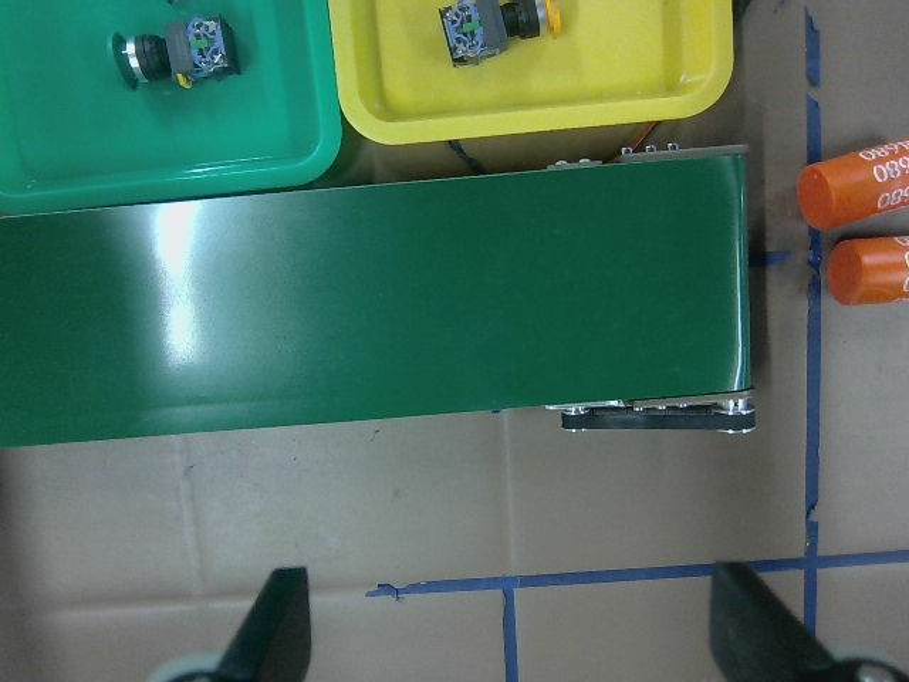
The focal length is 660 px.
Input: how far till the fingertips are even with the orange cylinder at (867,269)
In cm, please. No need to be exact. Return JSON.
Output: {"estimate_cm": 30}
Input: sideways move needed to align with the orange cylinder at (867,269) in cm? No need to be exact. Return JSON. Count right as positive.
Output: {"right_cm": 27}
Input: Which vertical adjustment, up or down in the camera picture, aims the jaws straight at the orange cylinder at (867,269)? Return JSON.
Output: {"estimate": "up"}
